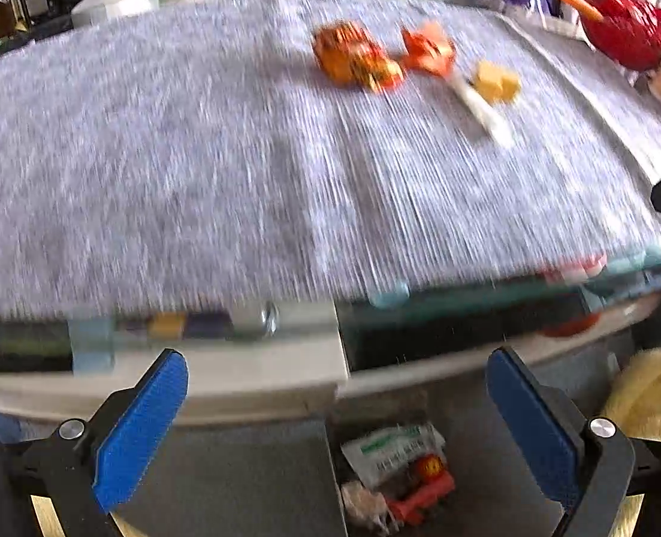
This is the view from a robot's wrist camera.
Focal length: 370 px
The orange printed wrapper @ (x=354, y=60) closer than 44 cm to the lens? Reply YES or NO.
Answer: YES
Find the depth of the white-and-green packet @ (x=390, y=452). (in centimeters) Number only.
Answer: 43.4
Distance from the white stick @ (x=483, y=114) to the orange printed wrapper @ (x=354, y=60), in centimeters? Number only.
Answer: 10.1
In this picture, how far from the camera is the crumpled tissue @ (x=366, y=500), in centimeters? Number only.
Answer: 40.4
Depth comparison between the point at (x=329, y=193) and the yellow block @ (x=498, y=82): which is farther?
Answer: yellow block @ (x=498, y=82)
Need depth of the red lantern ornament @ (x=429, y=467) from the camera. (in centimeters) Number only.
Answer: 42.5
